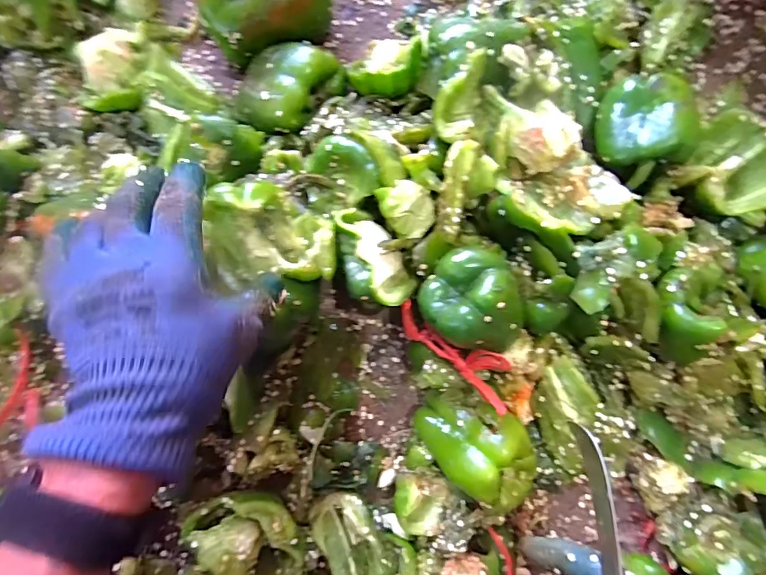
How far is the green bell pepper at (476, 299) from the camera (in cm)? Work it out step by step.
Opposite edges: (416, 300), (523, 300)
Actual size ≈ 7.5 cm
Size in the image = 523 - 416 = 107 px
Focal length ≈ 450 px
Depth = focal length · actual size / size in the image = 450 · 7.5 / 107 = 31.5 cm
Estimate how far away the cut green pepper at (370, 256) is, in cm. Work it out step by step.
Opposite edges: (363, 211), (383, 305)
Actual size ≈ 7.1 cm
Size in the image = √((383 - 363)² + (305 - 211)²) = 96 px
Depth = focal length · actual size / size in the image = 450 · 7.1 / 96 = 33.3 cm
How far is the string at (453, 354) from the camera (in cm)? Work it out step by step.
Opposite edges: (401, 320), (508, 410)
Actual size ≈ 10.2 cm
Size in the image = √((508 - 401)² + (410 - 320)²) = 140 px
Depth = focal length · actual size / size in the image = 450 · 10.2 / 140 = 32.8 cm
